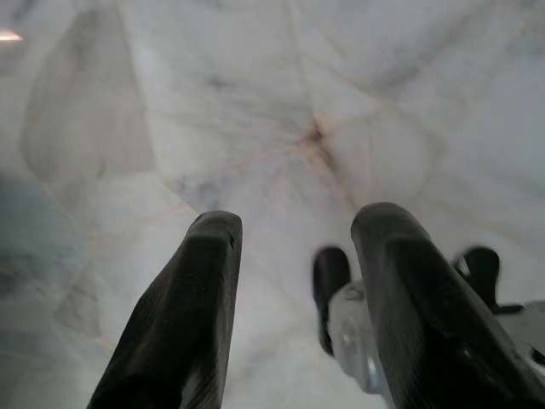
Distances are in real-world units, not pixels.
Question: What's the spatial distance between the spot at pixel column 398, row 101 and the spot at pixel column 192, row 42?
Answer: 0.411 m

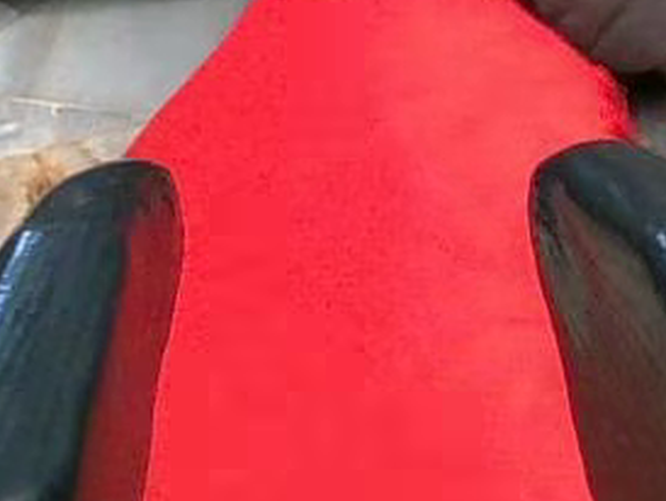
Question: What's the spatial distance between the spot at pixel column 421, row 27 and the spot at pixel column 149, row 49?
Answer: 0.698 m

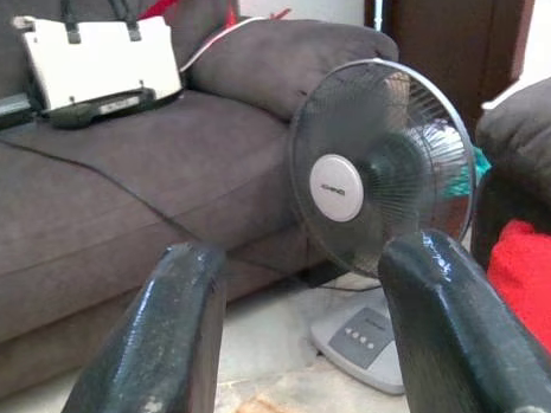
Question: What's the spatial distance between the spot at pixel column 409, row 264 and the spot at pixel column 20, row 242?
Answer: 0.725 m

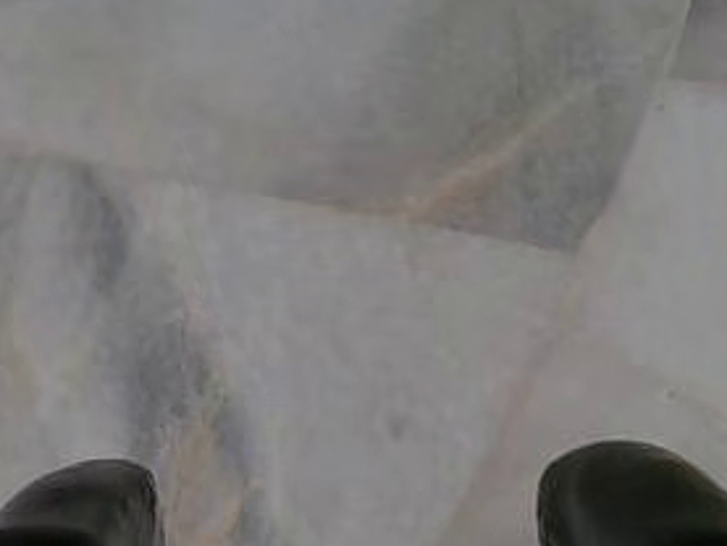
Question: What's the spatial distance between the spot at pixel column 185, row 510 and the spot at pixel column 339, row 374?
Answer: 0.129 m

